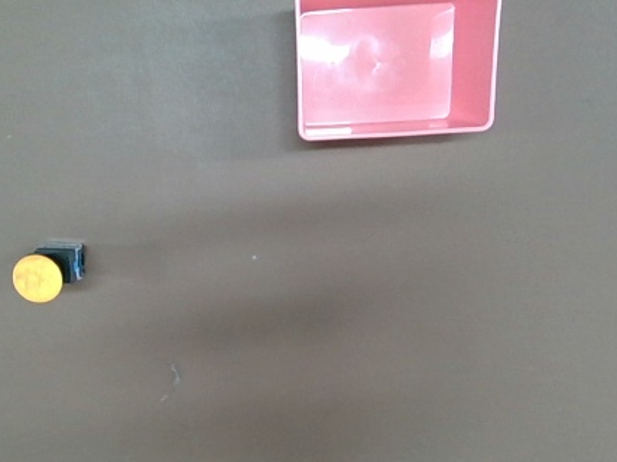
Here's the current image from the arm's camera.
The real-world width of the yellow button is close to 3.8 centimeters.
